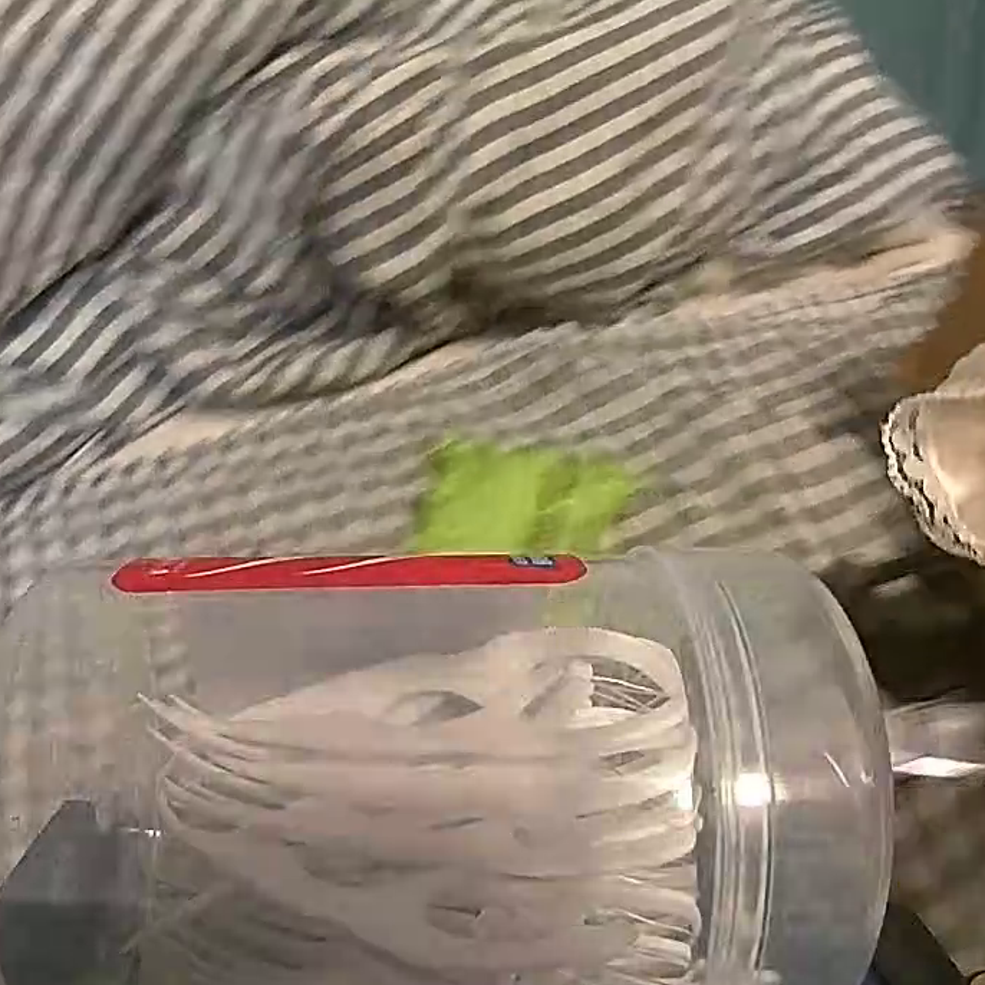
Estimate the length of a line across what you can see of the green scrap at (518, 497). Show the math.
Real size ≈ 9.5 cm
Opposite edges: (419, 496), (631, 499)
Size in pixels = √((631 - 419)² + (499 - 496)²) = 212 px
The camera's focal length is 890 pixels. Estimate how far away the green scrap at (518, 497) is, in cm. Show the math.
Depth = focal length × real size / size in pixels = 890 × 9.5 / 212 = 39.9 cm
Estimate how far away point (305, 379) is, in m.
0.492
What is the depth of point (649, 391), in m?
0.457
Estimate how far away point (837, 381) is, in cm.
45.9
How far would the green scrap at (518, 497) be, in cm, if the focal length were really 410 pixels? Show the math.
Depth = focal length × real size / size in pixels = 410 × 9.5 / 212 = 18.4 cm
